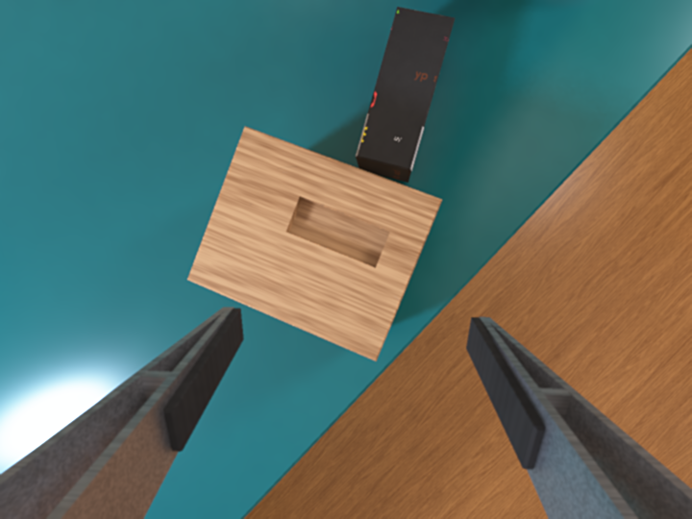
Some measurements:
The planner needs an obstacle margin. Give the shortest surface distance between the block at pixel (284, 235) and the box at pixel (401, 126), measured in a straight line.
12 mm
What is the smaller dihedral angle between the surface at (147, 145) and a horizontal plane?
0 degrees
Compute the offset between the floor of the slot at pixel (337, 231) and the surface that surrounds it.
5 mm
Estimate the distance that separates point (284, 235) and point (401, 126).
83 mm
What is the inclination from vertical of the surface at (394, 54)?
90 degrees
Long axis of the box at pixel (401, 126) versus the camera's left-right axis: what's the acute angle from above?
74 degrees
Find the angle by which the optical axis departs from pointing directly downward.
7 degrees
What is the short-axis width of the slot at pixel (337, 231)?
16 mm
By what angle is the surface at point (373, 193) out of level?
0 degrees
